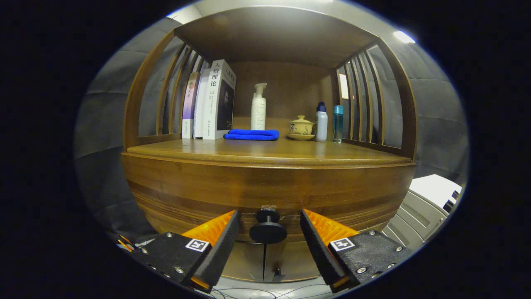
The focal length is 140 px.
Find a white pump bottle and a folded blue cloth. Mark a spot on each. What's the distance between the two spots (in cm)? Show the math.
White pump bottle: at (258, 107), depth ≈ 37.2 cm
Folded blue cloth: at (252, 134), depth ≈ 35.3 cm
Offset across the image ≈ 9.7 cm
Depth offset = 37.2 - 35.3 = 1.9 cm
Straight-line distance = sqrt(offset across the image^2 + depth offset^2) = sqrt(9.7^2 + 1.9^2) = 9.9 cm
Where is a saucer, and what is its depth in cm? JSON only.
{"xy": [301, 137], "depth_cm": 38.0}
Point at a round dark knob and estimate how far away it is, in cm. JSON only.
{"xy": [268, 227], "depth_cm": 11.1}
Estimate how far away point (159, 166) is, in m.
0.14
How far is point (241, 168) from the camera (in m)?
0.14
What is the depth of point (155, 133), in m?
0.24
